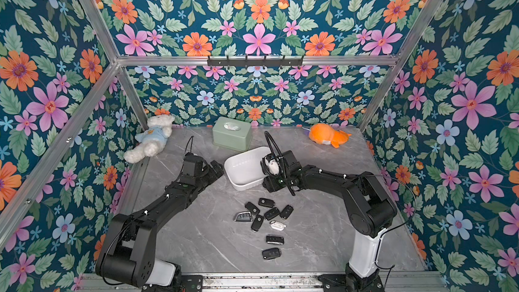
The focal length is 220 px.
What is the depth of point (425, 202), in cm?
84.6
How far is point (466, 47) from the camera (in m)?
0.68
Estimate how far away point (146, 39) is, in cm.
89.0
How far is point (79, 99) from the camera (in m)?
0.77
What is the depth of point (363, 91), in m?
1.09
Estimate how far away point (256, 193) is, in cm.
97.8
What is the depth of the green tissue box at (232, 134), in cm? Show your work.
Edges: (229, 148), (234, 119)
Real size ~ 14.7 cm
Apparent size = sqrt((234 - 229)**2 + (148 - 119)**2) = 29 px
Depth = focal length * real size / apparent size = 220 * 14.7 / 29 = 111.5 cm
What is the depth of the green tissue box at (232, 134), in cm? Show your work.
Edges: (212, 130), (251, 137)
Real size ~ 19.6 cm
Apparent size = sqrt((251 - 212)**2 + (137 - 130)**2) = 40 px
Depth = focal length * real size / apparent size = 220 * 19.6 / 40 = 107.8 cm
